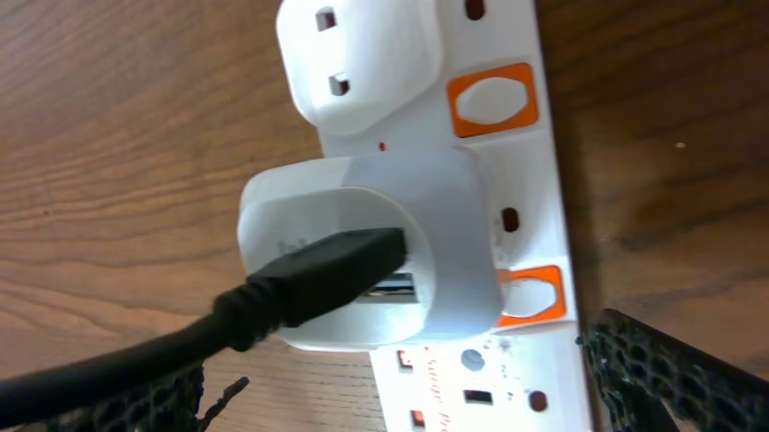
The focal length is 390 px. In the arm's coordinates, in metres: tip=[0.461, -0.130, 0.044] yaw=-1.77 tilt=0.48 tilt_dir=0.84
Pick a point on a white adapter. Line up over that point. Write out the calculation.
White adapter: pixel (417, 192)
Spot straight below the gripper: (380, 357)
Offset right in the picture ≈ 0.009 m
Offset up in the picture ≈ 0.042 m
Picture right, in the arm's axes = (cos(yaw), sin(yaw)) = (cos(-1.77), sin(-1.77)) = (-0.198, -0.980)
Picture up, in the arm's axes = (-sin(yaw), cos(yaw)) = (0.980, -0.198)
Move = offset right × picture right + offset up × picture up = 0.009 × (-0.198, -0.980) + 0.042 × (0.980, -0.198) = (0.039, -0.017) m
New position = tip + move = (0.461, -0.130) + (0.039, -0.017) = (0.500, -0.147) m
Distance to move = √(0.039² + (-0.017)²) = 0.043 m
Lined up before the move (within 0.02 m)? 0.043 ≥ 0.02, so no
